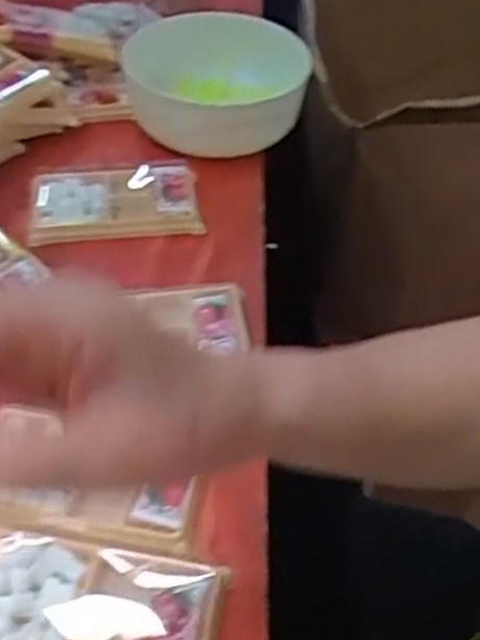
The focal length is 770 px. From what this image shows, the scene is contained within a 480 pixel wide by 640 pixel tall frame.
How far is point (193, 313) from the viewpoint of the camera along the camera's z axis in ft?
1.846

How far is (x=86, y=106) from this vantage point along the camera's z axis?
0.722 m

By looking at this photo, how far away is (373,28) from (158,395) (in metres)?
1.035

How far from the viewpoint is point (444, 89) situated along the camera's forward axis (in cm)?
127.7

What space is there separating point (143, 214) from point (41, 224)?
8.1 centimetres

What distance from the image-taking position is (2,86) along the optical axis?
0.651 meters

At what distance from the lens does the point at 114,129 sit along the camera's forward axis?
73.4cm

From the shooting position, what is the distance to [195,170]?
0.677 metres

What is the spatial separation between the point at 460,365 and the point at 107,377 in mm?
196

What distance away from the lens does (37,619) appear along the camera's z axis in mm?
396

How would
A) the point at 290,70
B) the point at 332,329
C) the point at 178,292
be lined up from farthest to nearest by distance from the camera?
the point at 332,329 → the point at 290,70 → the point at 178,292

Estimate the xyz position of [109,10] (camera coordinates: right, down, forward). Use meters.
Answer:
(-0.139, -0.329, 0.819)

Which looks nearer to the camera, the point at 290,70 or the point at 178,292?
the point at 178,292

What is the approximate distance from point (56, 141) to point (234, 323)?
28.3 cm

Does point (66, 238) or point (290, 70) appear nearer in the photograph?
point (66, 238)

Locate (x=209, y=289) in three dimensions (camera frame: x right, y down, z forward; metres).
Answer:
(-0.022, -0.022, 0.566)

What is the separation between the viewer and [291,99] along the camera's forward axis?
26.42 inches

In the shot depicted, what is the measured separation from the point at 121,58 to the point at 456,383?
529 mm

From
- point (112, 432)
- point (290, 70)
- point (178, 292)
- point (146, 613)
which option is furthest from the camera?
point (290, 70)

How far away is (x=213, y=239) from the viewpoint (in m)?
0.618

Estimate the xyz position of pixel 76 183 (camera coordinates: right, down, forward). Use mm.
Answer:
(-137, -114, 642)

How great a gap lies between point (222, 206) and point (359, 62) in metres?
0.642

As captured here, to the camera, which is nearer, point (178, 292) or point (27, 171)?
point (178, 292)
